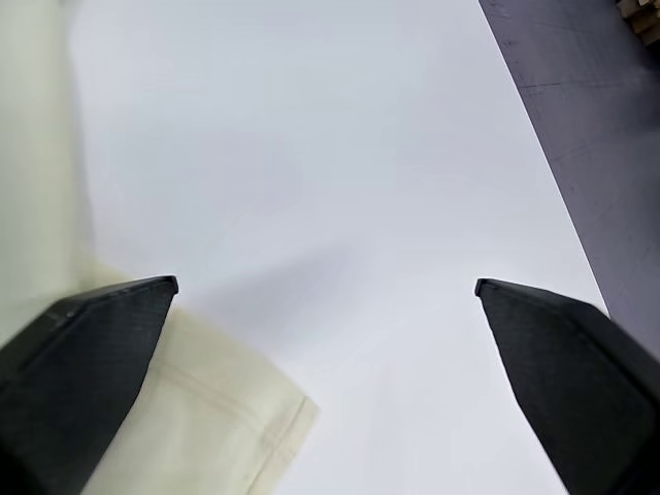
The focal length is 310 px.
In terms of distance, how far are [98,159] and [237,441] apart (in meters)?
0.116

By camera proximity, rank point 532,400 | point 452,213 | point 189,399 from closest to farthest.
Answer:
point 532,400, point 189,399, point 452,213

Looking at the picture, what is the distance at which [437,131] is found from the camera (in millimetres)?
203

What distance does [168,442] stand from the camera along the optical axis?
0.107 metres

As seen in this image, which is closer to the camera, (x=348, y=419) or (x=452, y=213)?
(x=348, y=419)

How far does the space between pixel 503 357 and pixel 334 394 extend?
7.5 cm

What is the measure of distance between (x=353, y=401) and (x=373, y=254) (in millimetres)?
72

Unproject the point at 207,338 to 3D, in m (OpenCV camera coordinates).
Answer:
(-0.046, 0.028, 0.119)

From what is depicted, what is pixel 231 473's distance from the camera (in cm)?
11.4

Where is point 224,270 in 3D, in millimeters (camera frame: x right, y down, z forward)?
(-42, 2, 125)

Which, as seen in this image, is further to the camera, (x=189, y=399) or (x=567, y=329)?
(x=189, y=399)

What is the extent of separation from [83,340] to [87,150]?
8.5cm

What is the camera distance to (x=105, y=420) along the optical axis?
6.9cm

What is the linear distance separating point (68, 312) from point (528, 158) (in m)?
0.297

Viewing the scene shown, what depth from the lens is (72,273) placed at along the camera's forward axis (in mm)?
103

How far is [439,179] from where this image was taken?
19.6 cm

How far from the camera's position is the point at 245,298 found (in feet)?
0.417

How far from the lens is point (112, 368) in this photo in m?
0.071

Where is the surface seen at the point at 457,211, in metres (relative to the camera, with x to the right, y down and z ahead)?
(0.081, -0.034, 0.199)

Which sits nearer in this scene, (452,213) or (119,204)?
(119,204)

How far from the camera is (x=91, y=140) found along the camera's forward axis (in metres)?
0.114

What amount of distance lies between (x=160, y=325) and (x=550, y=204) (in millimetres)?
287

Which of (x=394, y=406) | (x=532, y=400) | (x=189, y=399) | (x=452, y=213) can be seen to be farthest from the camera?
(x=452, y=213)
